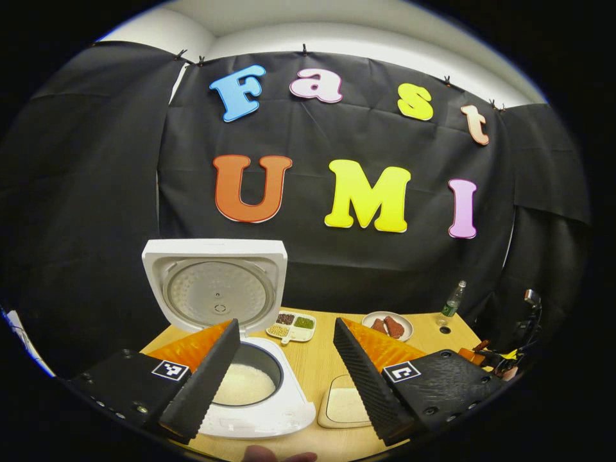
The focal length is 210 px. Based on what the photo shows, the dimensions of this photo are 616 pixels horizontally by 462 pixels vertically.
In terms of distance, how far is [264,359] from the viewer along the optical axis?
0.336m

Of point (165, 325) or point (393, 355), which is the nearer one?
point (393, 355)

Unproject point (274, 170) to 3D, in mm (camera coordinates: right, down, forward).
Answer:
(-120, -256, 721)

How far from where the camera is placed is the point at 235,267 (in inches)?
11.41

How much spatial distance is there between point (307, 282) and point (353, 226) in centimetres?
30.2

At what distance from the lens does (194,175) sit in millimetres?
694

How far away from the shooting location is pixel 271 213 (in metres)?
0.748

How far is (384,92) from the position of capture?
2.046 ft

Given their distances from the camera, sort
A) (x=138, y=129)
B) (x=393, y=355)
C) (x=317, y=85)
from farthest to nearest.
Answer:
(x=317, y=85) > (x=138, y=129) > (x=393, y=355)

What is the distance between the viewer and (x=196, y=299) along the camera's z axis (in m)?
0.295

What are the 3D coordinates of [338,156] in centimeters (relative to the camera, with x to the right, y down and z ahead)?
(11.6, -31.1, 70.8)

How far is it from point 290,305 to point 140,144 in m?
0.960

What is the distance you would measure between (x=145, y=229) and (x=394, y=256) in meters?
0.988

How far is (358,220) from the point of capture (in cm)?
74.7

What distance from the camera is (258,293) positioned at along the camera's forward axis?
13.13 inches

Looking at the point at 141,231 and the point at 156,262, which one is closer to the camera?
the point at 156,262

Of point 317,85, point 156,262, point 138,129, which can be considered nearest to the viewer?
point 156,262

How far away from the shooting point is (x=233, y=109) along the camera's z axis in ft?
2.152

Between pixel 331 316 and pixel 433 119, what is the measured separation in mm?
1005

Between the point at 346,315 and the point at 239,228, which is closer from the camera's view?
the point at 346,315

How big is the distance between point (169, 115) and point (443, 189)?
122.3 centimetres

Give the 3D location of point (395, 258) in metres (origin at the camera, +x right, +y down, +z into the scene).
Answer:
(0.349, 0.124, 0.753)

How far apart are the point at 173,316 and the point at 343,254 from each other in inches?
24.17
